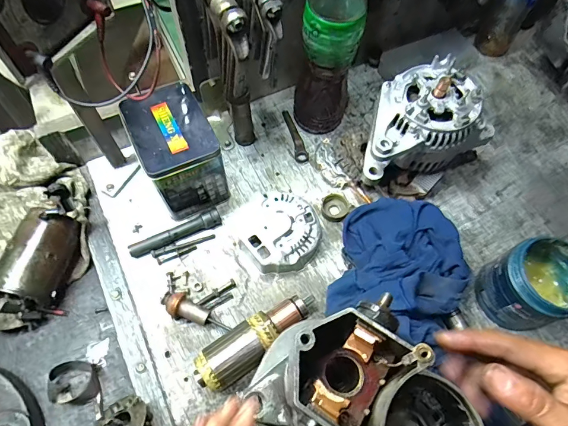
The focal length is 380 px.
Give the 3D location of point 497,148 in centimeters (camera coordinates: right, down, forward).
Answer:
(35.1, -10.6, 62.8)

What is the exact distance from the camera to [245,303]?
0.499m

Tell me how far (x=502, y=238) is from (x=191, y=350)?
458 millimetres

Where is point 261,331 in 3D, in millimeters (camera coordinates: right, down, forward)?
(-26, 135, 435)

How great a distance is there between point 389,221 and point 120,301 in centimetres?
36.4

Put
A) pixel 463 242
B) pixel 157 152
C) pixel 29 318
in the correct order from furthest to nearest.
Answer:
pixel 463 242 > pixel 29 318 > pixel 157 152

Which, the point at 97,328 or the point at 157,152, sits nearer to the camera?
the point at 157,152

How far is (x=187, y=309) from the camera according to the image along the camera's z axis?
46.4cm

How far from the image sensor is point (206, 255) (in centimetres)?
52.7

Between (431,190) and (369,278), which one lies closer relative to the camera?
(369,278)

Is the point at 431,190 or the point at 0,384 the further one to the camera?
the point at 431,190

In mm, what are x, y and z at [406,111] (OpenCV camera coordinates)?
(154, -127, 478)

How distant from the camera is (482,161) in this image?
1.993 feet

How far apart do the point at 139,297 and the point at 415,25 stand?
638 mm

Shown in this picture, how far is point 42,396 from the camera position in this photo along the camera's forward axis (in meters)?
0.468

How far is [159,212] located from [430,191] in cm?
40.0

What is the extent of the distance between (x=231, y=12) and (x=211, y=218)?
0.265 metres

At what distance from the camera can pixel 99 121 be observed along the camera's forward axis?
1.651 feet

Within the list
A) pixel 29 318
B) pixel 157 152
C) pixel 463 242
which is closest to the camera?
pixel 157 152

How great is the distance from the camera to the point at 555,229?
566 mm

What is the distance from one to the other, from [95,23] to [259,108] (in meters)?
0.306

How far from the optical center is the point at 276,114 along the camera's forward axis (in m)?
0.638

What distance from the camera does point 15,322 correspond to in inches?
19.03
